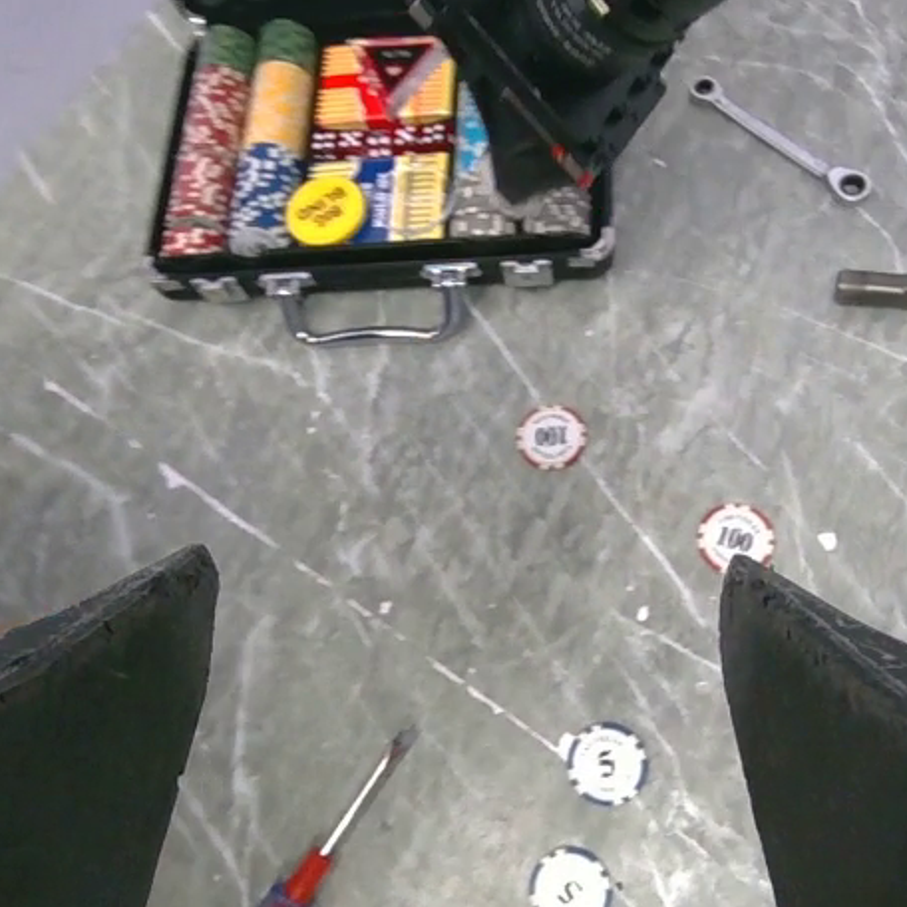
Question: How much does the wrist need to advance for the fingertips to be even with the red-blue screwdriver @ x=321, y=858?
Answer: ~3.7 cm.

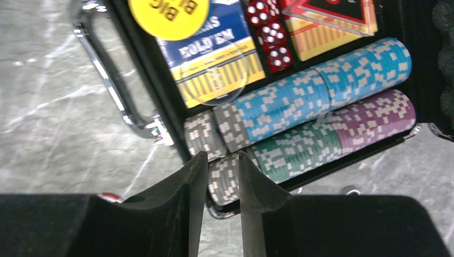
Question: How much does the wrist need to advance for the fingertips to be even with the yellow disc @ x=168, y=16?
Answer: ~7.2 cm.

